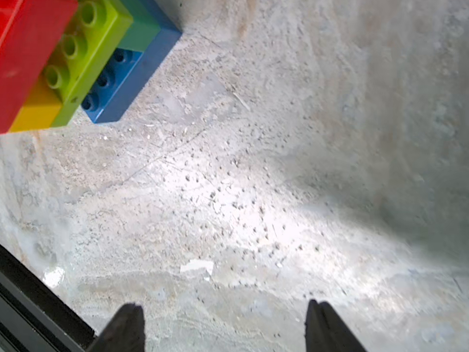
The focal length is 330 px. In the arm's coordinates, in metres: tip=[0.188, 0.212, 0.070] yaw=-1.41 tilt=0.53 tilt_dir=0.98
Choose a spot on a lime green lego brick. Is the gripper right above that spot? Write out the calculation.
Lime green lego brick: pixel (100, 23)
Going straight down, the gripper lands at: (274, 230)
Offset right in the image ≈ -0.060 m
Offset up in the image ≈ 0.086 m
Image right, in the arm's axes = (cos(yaw), sin(yaw)) = (cos(-1.41), sin(-1.41)) = (0.160, -0.987)
Image up, in the arm's axes = (-sin(yaw), cos(yaw)) = (0.987, 0.160)
Move = offset right × image right + offset up × image up = -0.060 × (0.160, -0.987) + 0.086 × (0.987, 0.160) = (0.075, 0.073) m
Goal = tip + move = (0.188, 0.212) + (0.075, 0.073) = (0.263, 0.285) m
Distance to move = √(0.075² + 0.073²) = 0.105 m
Lined up (within 0.02 m)? 0.105 ≥ 0.02, so no
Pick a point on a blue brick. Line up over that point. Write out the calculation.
Blue brick: pixel (126, 74)
Going straight down, the gripper lands at: (274, 230)
Offset right in the image ≈ -0.070 m
Offset up in the image ≈ 0.069 m
Image right, in the arm's axes = (cos(yaw), sin(yaw)) = (cos(-1.41), sin(-1.41)) = (0.160, -0.987)
Image up, in the arm's axes = (-sin(yaw), cos(yaw)) = (0.987, 0.160)
Move = offset right × image right + offset up × image up = -0.070 × (0.160, -0.987) + 0.069 × (0.987, 0.160) = (0.057, 0.080) m
Goal = tip + move = (0.188, 0.212) + (0.057, 0.080) = (0.245, 0.292) m
Distance to move = √(0.057² + 0.080²) = 0.098 m
Lined up to begin with (within 0.02 m)? 0.098 ≥ 0.02, so no
